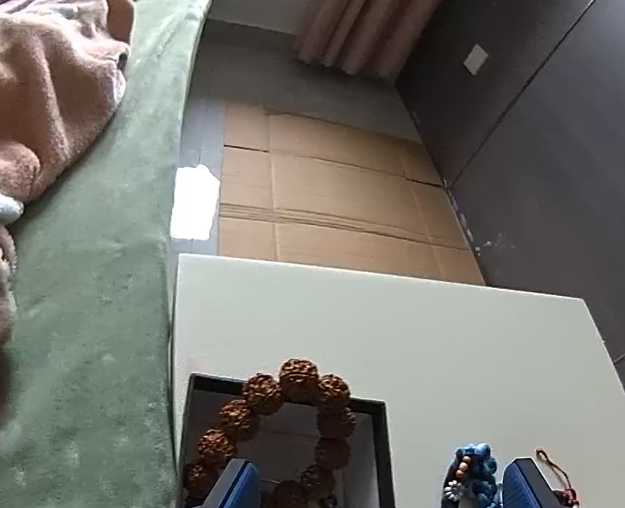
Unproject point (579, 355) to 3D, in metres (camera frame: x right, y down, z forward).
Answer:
(0.276, 0.097, 0.396)

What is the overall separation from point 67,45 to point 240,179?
77.0 cm

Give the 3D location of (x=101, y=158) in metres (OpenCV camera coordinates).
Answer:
(-0.191, -0.093, 0.368)

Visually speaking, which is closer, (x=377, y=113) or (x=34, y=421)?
(x=34, y=421)

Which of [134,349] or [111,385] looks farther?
[134,349]

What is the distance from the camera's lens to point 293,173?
1.194 meters

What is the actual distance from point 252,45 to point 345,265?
1100mm

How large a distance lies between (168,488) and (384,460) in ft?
0.405

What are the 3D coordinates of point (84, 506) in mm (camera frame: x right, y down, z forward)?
(-130, 126, 192)

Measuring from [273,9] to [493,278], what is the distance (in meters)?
1.282

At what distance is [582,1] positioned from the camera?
889 millimetres

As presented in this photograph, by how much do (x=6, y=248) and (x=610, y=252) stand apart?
38.05 inches

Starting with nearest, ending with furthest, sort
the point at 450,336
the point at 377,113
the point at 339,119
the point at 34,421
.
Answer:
1. the point at 34,421
2. the point at 450,336
3. the point at 339,119
4. the point at 377,113

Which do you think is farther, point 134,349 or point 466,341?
point 466,341

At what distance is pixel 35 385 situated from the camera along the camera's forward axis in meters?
0.226

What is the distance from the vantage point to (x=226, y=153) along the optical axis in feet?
3.834

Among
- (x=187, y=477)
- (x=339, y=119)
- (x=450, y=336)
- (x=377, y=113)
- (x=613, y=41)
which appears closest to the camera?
(x=187, y=477)

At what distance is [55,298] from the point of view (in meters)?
0.267

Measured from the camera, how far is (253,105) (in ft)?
4.495

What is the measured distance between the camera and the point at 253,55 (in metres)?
1.604

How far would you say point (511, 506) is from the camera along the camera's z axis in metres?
0.088

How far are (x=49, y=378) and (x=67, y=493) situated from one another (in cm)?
7.1

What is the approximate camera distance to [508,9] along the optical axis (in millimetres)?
1173
